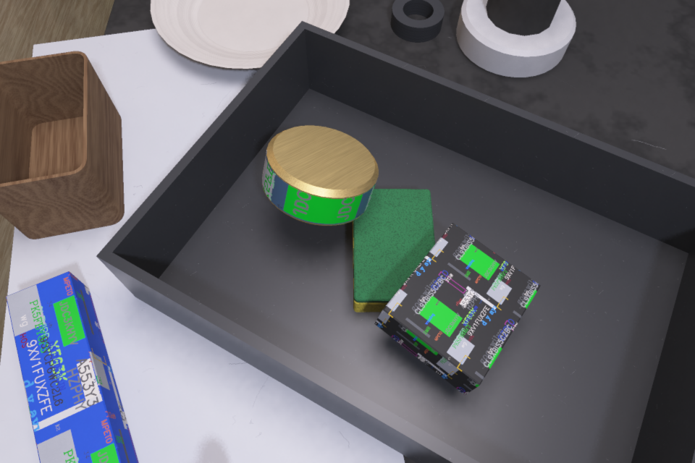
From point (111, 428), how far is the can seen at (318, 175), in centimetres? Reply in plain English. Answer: Estimated: 21.3 cm.
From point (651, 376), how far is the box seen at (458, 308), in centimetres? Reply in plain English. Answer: Estimated: 16.2 cm.
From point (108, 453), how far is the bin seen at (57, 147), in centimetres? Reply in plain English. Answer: Estimated: 28.7 cm.
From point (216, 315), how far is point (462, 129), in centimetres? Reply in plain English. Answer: Estimated: 26.0 cm.
